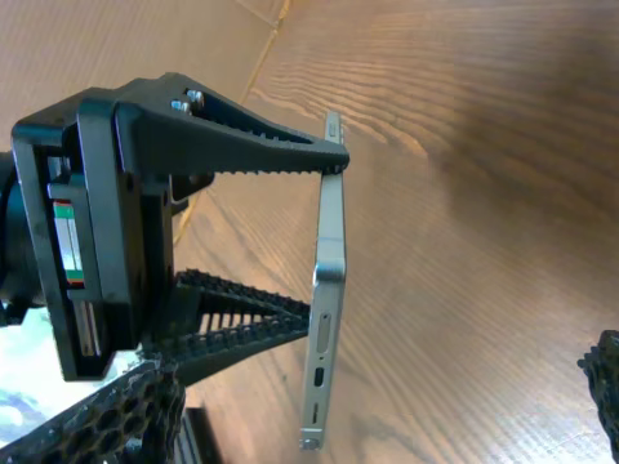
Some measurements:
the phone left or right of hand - Left
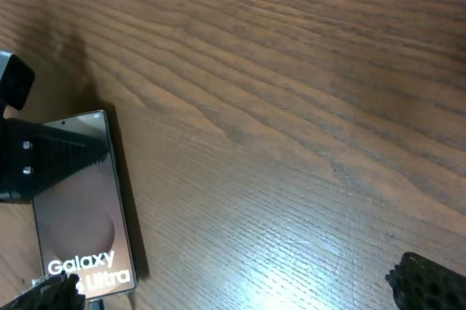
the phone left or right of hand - Left
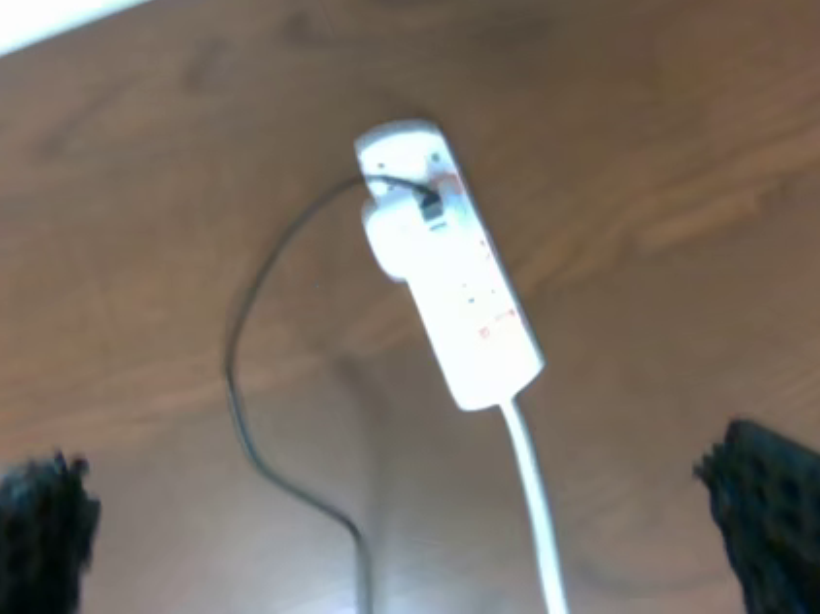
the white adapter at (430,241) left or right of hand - Right
